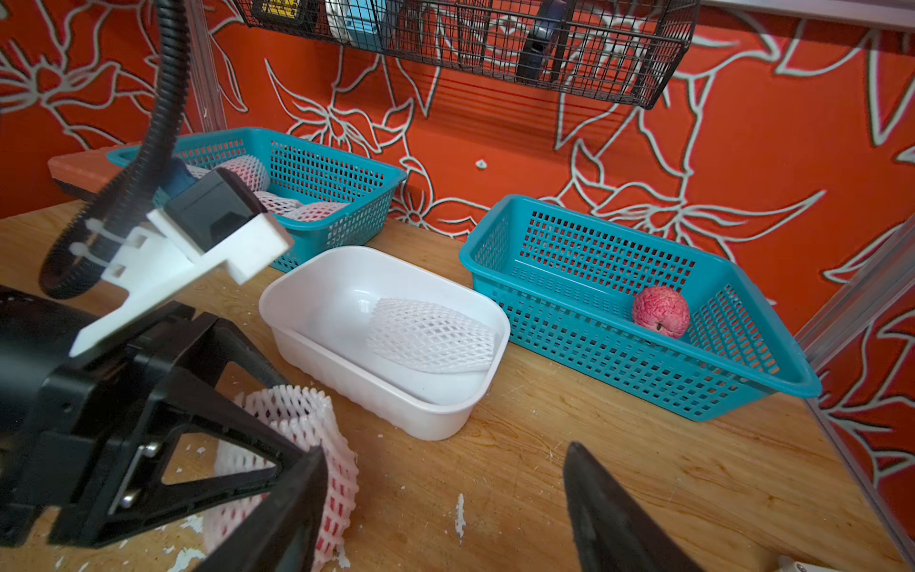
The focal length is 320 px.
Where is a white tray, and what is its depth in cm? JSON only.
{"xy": [319, 302], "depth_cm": 40.8}
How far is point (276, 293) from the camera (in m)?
0.34
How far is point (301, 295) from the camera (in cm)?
38.0
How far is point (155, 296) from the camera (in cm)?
14.3
